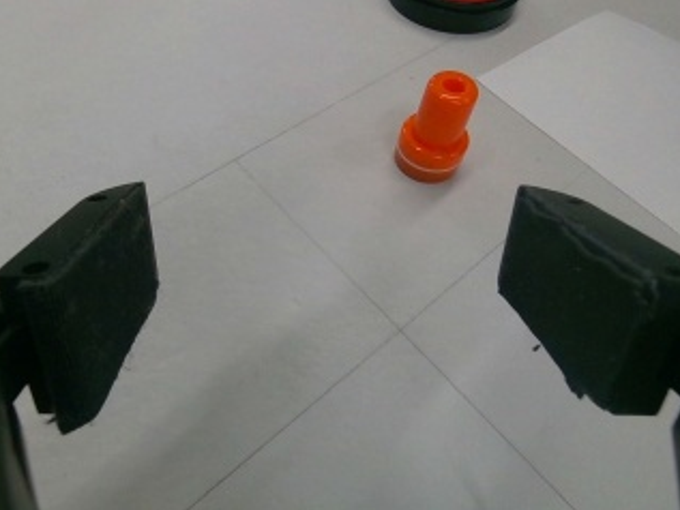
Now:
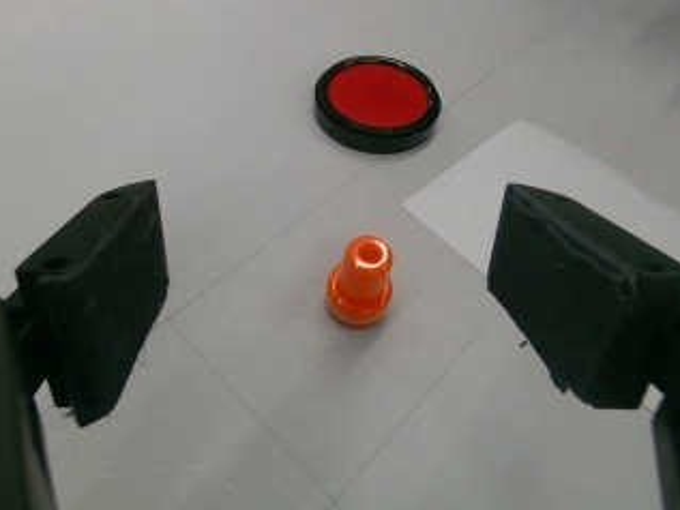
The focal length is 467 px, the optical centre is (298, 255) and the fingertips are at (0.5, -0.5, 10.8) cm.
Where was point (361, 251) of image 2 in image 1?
[444, 83]
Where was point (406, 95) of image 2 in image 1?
out of view
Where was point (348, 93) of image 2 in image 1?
out of view
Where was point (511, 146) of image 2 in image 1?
[598, 35]
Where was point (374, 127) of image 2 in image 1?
[451, 1]
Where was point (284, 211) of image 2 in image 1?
[353, 76]
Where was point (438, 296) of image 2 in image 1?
[514, 162]
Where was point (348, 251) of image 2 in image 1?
[429, 88]
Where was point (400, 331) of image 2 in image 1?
[471, 190]
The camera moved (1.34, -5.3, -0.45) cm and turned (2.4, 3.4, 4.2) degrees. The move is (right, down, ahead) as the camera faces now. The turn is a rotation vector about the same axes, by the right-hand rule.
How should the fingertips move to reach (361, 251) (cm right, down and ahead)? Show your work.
Same point in image 1: (444, 83)
Lens distortion: small
Without the rotation = (444, 83) rotated by (-2.4, -3.4, -4.2) degrees = (400, 98)
Disparity in y = 98 − 251 = -153 px
Pixels from centre = 98 − 255 = -157 px
Depth = (focal length × move down − pixels from centre × move ahead) ÷ disparity = (467 × (-5.3) − (-157) × (-0.45)) ÷ (-153) = (-2475.1 − 70.65) ÷ (-153) = -2545.75 ÷ (-153) = 16.6 cm
Right of the camera = (x − centre x) × depth ÷ focal length = (361 − 298) × 16.6 ÷ 467 = 2.2 cm
Down from the camera = (y − centre y) × depth ÷ focal length = (251 − 255) × 16.6 ÷ 467 = -0.1 cm
Offset = (right, down, depth) − fingertips = (2.2, -0.1, 16.6) − (0.5, -0.5, 10.8) = (1.7, 0.4, 5.8) cm
Would the fingertips close on that exact spot? no
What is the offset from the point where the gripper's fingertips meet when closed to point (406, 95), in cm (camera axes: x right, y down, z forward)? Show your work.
Same point in image 1: out of view, so can't triangulate
Depth by eye ≈ 25.3 cm
Right of the camera = (x − centre x) × depth ÷ focal length = (406 − 298) × 25.3 ÷ 467 = 5.9 cm
Down from the camera = (y − centre y) × depth ÷ focal length = (95 − 255) × 25.3 ÷ 467 = -8.7 cm
Offset = (right, down, depth) − fingertips = (5.9, -8.7, 25.3) − (0.5, -0.5, 10.8) = (5.4, -8.2, 14.5) cm
Would the fingertips close on that exact spot? no
